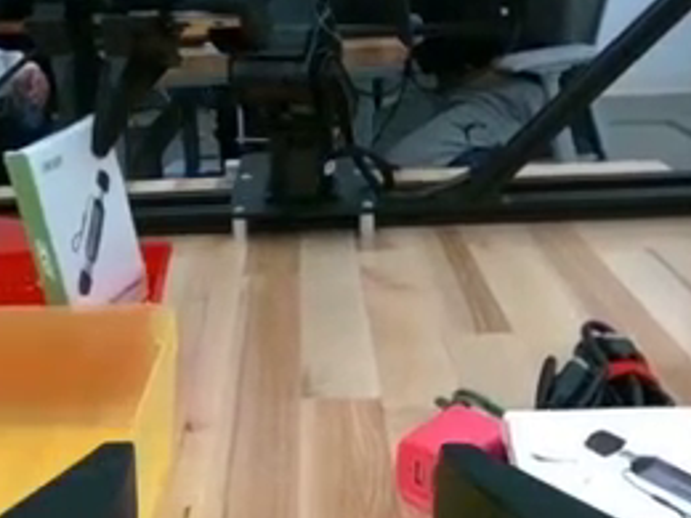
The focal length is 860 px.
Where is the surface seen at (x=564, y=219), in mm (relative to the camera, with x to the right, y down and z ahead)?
(181, -32, 770)

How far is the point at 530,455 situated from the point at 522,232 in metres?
0.413

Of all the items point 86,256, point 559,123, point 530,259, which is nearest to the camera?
point 86,256

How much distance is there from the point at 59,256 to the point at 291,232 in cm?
31.9

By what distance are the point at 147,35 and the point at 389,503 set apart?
29.0 centimetres

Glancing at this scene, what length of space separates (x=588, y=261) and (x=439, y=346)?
186mm

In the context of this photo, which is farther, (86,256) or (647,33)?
(647,33)

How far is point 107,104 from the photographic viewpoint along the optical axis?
1.601 feet

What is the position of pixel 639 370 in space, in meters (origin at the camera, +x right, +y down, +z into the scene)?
(0.135, 0.053, 0.423)

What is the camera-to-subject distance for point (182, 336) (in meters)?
0.553

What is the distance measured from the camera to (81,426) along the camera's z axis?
442 millimetres

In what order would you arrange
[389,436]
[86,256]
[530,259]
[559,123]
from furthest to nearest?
1. [559,123]
2. [530,259]
3. [86,256]
4. [389,436]

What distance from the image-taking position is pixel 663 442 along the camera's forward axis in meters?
0.353

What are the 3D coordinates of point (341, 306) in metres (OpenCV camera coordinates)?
(-0.005, 0.034, 0.600)

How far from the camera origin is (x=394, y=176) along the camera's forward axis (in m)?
0.838

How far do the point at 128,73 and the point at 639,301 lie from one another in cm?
36.0

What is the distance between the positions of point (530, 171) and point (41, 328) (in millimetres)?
535

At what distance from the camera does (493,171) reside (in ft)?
2.508

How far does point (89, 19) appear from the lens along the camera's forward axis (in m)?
0.496

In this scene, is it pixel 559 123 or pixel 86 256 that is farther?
pixel 559 123

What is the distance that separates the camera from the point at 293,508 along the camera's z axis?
380mm

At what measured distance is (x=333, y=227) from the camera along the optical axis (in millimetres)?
758

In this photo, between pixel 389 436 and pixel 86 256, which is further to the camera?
pixel 86 256
